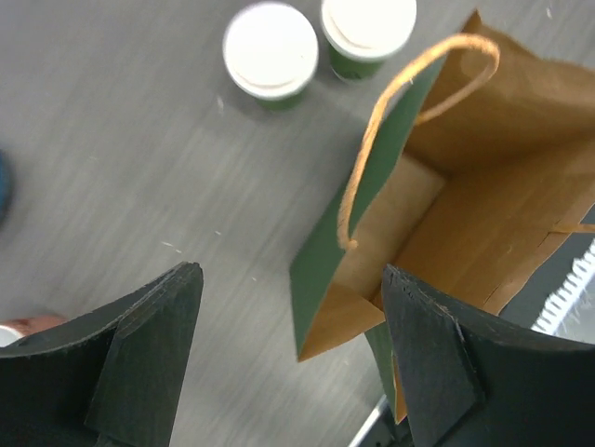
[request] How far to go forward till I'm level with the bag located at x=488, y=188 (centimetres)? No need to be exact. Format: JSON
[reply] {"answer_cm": 14}
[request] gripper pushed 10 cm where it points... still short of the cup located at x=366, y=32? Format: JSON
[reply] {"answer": true}
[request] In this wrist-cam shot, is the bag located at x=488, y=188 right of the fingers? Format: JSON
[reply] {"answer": true}
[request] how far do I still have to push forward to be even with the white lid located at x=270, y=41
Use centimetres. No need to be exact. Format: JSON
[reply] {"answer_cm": 26}
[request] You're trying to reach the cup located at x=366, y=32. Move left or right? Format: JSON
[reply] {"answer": "right"}
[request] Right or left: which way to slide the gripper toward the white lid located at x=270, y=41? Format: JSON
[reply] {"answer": "left"}
